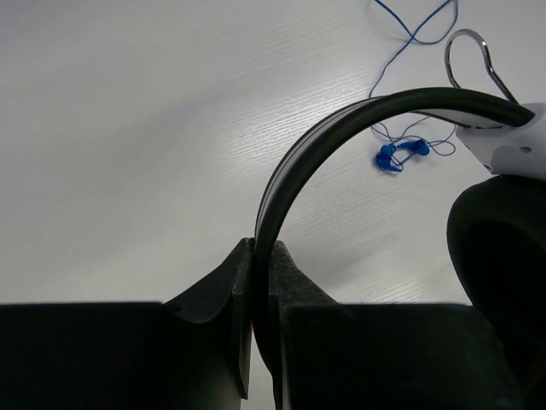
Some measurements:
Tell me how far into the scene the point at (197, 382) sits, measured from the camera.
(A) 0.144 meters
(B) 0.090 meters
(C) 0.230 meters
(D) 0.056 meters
D
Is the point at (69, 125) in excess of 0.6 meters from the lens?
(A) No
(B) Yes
A
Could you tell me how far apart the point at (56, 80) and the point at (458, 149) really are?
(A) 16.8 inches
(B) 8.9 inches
A
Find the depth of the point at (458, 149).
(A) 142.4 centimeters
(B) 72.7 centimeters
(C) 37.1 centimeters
C
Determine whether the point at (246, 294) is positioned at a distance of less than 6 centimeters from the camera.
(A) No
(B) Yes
A
